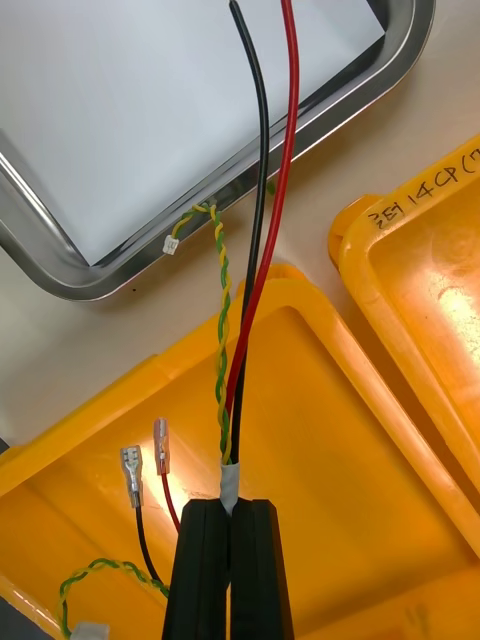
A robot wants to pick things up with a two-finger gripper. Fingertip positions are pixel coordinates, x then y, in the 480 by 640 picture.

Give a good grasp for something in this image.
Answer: [[124, 501], [160, 502]]

